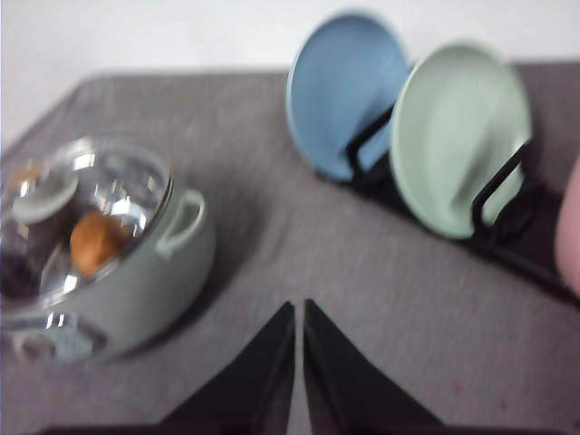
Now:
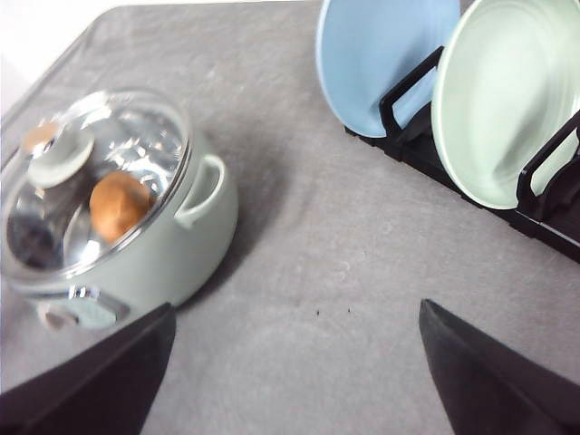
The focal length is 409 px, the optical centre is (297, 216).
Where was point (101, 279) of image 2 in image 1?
[80, 308]
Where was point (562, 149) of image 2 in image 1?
[508, 185]
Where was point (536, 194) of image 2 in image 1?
[488, 225]
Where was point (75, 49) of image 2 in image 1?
[57, 108]
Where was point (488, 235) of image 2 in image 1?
[449, 262]
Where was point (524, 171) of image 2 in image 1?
[475, 202]
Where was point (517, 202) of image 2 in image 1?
[472, 232]
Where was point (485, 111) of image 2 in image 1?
[438, 151]
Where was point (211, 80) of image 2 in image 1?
[190, 134]
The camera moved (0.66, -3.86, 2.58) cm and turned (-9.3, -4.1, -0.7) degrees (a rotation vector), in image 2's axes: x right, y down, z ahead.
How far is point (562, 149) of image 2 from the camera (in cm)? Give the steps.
In image 1: (508, 185)
Lens distortion: small
Corrected for the turn = (508, 185) rotated by (9.3, 4.1, 0.7) degrees = (554, 117)
Shift in y = 117 - 149 = -32 px
Pixels from centre = 117 - 216 = -99 px
Depth = (focal length * move down - pixels from centre * move ahead) / shift = (409 * (-3.86) - (-99) * 2.58) / (-32) = (-1578.74 - (-255.42)) / (-32) = -1323.32 / (-32) = 41.4 cm
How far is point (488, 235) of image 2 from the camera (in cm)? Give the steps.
In image 1: (449, 262)
Lens distortion: small
Corrected for the turn = (449, 262) rotated by (9.3, 4.1, 0.7) degrees = (482, 198)
Shift in y = 198 - 235 = -37 px
Pixels from centre = 198 - 216 = -18 px
Depth = (focal length * move down - pixels from centre * move ahead) / shift = (409 * (-3.86) - (-18) * 2.58) / (-37) = (-1578.74 - (-46.44)) / (-37) = -1532.3 / (-37) = 41.4 cm
